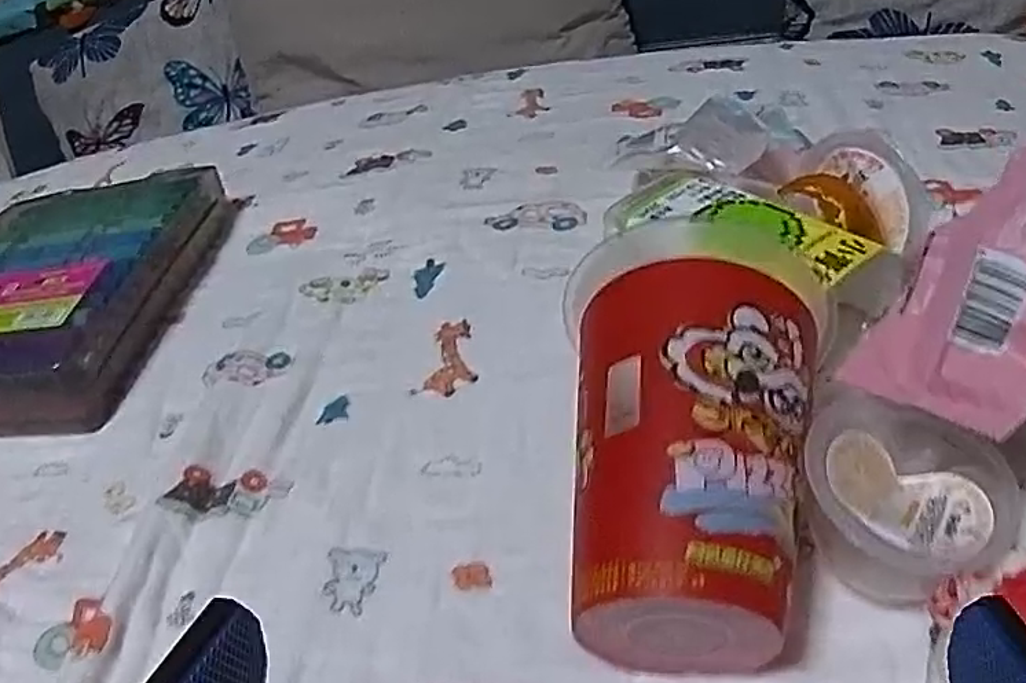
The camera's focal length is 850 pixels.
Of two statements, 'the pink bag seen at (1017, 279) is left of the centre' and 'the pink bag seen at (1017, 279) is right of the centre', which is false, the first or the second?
The first

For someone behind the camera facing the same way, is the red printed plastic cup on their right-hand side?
Yes

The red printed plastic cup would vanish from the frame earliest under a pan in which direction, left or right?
Left

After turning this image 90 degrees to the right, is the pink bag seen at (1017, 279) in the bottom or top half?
Bottom

